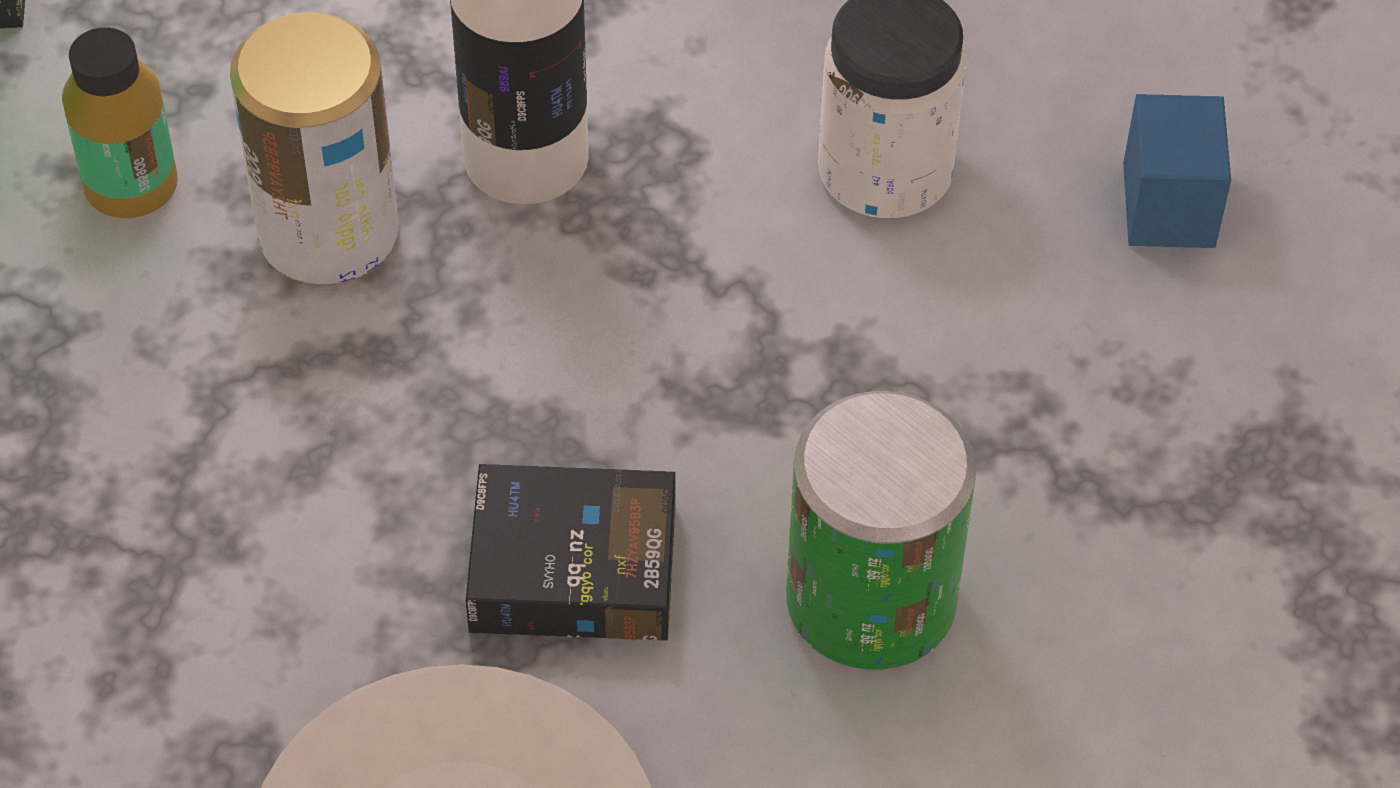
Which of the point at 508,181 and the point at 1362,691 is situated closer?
the point at 1362,691

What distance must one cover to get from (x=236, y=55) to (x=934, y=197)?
0.333 meters

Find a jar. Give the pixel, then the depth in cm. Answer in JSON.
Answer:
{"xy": [891, 105], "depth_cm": 141.7}

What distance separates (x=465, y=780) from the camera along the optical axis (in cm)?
130.8

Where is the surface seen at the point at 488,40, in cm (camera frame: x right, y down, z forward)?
(-9.4, -15.7, 139.8)

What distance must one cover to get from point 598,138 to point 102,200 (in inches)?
9.32

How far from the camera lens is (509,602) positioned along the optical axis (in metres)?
1.331

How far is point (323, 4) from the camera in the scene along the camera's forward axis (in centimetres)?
156.1

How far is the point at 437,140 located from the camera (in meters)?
1.511

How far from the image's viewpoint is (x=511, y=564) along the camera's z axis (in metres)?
1.340

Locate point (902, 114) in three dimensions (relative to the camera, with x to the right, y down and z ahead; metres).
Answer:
(0.091, -0.126, 1.417)

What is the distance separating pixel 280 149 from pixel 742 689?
31.1 cm

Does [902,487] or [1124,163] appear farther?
[1124,163]

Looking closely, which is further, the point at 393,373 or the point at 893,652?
the point at 393,373

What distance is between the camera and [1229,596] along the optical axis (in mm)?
1368

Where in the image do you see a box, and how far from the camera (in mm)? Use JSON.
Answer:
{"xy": [571, 552], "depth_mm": 1344}

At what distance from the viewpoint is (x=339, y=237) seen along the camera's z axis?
56.25 inches

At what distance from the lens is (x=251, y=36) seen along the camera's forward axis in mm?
1387
